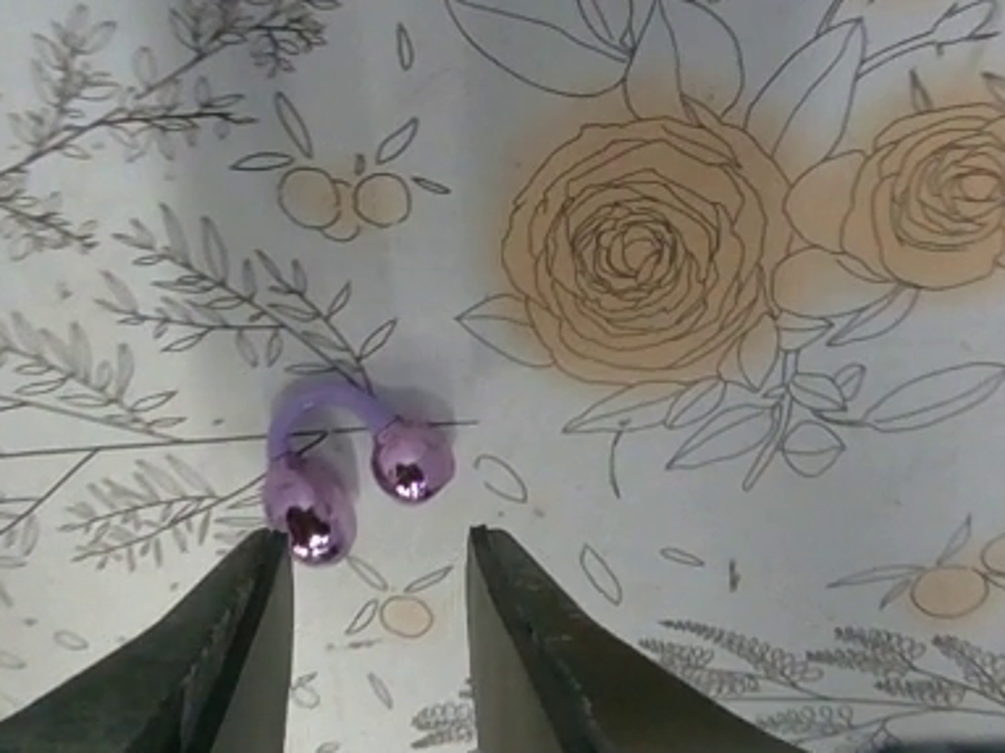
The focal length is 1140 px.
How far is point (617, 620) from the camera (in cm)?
19.4
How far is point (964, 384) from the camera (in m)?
0.165
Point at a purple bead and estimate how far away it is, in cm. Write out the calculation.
Pixel: (321, 515)
Edges: (275, 466), (341, 554)
Span in pixels = √((341 - 275)² + (554 - 466)²) = 110 px
Real span ≈ 1.9 cm
Distance from the camera = focal length · real span / span in pixels = 1140 · 1.9 / 110 = 19.7 cm
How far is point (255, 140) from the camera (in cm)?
16.1
